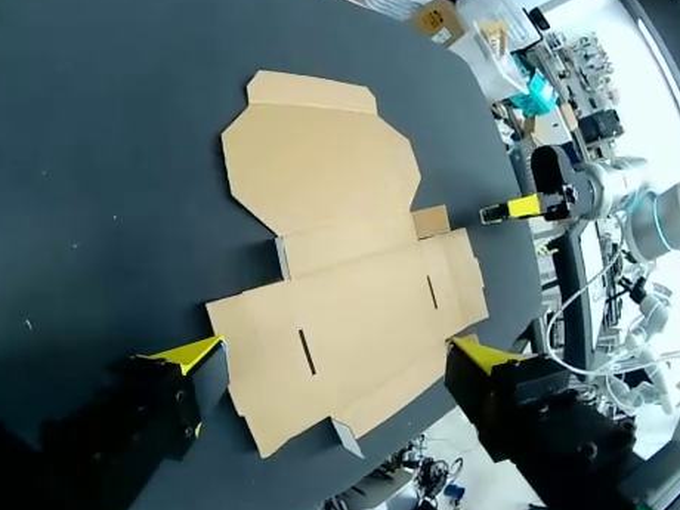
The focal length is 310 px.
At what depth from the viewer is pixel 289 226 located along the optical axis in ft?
0.924

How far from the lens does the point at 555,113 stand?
2.608m

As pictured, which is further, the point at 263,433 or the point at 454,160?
the point at 454,160

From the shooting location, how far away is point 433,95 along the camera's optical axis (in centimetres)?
49.8

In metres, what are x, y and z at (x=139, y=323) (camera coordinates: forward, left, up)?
(0.193, 0.147, -0.053)

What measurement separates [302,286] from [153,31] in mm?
310

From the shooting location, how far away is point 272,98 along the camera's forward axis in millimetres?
292

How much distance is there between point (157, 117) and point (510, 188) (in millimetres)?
692

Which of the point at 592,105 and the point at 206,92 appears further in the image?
the point at 592,105

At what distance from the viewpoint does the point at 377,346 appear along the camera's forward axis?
0.319 meters

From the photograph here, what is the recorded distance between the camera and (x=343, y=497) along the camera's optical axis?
87.0cm

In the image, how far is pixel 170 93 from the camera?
0.229 m

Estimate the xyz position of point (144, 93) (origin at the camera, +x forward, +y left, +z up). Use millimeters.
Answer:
(213, 178, 142)

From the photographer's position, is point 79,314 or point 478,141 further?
point 478,141

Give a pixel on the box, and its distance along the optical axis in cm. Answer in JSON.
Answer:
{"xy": [337, 256], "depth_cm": 30.9}

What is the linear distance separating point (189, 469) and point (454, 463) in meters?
1.942

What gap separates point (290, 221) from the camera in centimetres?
28.4

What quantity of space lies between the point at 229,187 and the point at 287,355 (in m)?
0.154
